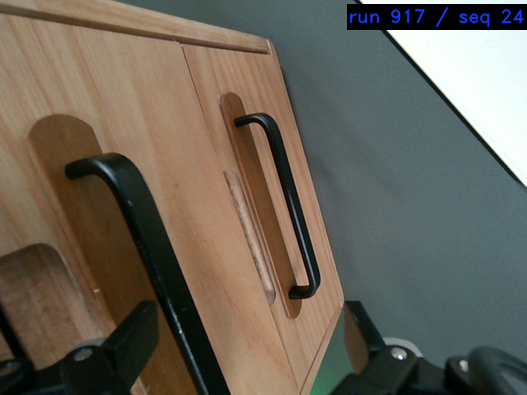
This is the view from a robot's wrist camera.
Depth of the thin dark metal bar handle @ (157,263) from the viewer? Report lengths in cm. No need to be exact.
The camera is separated from the thin dark metal bar handle @ (157,263) by 13 centimetres.
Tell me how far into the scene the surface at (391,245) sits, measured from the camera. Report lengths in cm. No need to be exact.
The estimated depth of the surface at (391,245) from the camera is 37 centimetres.
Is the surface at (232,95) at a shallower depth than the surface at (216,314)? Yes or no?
no
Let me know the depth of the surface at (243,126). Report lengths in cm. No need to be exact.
The distance from the camera to the surface at (243,126) is 26 centimetres.
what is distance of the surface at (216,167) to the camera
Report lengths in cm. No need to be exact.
From where the picture was taken, the surface at (216,167) is about 23 centimetres away.
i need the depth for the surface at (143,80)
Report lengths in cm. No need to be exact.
The surface at (143,80) appears at a camera distance of 18 centimetres.
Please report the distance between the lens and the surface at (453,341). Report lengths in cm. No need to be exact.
The distance from the camera to the surface at (453,341) is 38 centimetres.
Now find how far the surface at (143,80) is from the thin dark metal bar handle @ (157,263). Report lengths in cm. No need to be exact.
Taking depth into account, the thin dark metal bar handle @ (157,263) and the surface at (143,80) are 11 centimetres apart.
